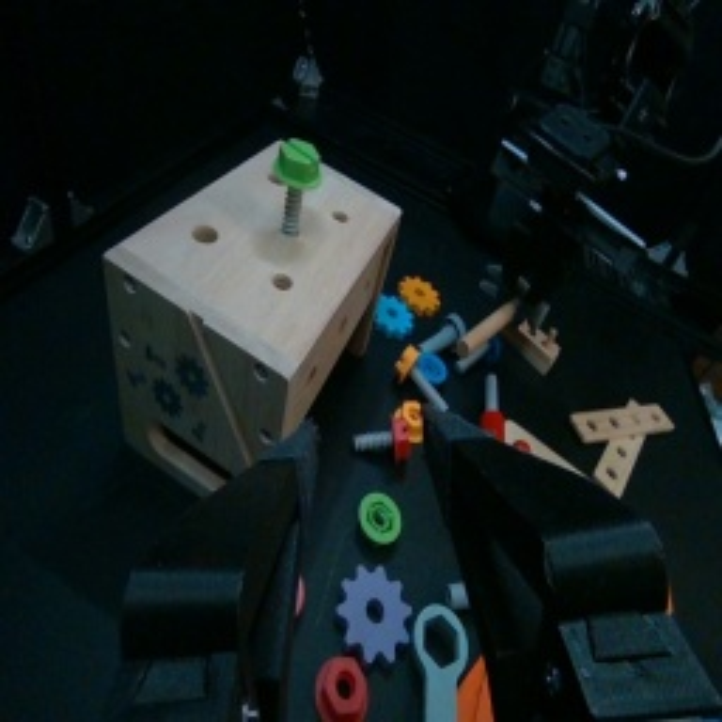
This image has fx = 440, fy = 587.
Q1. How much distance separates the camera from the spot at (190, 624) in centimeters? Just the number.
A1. 7

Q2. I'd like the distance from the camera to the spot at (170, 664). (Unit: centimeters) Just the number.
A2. 7

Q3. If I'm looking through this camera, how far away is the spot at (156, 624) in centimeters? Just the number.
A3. 7

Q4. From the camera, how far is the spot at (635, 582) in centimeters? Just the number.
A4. 7

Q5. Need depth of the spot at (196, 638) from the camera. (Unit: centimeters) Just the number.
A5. 7

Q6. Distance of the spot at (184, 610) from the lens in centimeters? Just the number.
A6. 7

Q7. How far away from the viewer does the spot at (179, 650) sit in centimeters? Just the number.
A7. 7

